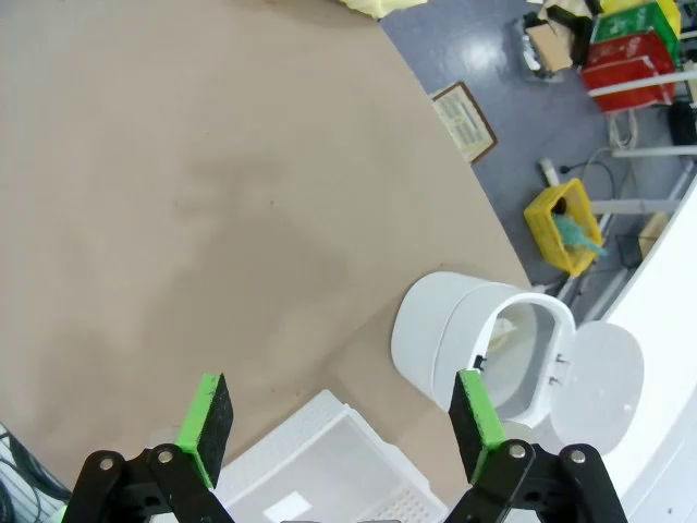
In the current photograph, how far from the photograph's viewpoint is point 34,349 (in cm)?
29.5

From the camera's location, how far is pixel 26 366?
0.293 m

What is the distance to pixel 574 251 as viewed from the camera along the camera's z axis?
1.582 metres

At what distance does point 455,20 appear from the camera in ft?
4.485

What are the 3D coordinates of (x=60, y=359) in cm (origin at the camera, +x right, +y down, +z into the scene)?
(-28.2, 8.5, 30.7)

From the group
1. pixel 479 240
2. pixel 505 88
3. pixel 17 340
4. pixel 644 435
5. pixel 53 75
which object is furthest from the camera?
pixel 505 88

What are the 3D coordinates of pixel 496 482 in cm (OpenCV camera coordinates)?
(3.5, 5.1, 8.2)

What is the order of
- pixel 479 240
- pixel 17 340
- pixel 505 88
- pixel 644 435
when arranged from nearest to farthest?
pixel 17 340
pixel 479 240
pixel 644 435
pixel 505 88

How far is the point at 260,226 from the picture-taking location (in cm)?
36.0

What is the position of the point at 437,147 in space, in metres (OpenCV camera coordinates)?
(0.095, -0.134, 0.410)

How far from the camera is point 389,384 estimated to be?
0.428 metres

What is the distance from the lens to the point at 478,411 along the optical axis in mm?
108

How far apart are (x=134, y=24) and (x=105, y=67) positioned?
51mm

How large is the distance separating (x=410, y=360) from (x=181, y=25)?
39.6cm

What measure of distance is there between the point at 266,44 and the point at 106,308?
0.294 m

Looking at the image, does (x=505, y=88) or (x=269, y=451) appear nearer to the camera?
(x=269, y=451)

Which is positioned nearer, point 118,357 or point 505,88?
point 118,357

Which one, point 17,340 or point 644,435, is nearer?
point 17,340

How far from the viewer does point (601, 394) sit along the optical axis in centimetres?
27.4

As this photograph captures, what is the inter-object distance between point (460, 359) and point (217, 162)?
270mm

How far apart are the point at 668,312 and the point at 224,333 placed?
0.861m

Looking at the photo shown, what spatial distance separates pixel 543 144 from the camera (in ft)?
5.220

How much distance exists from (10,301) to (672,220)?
108.7cm
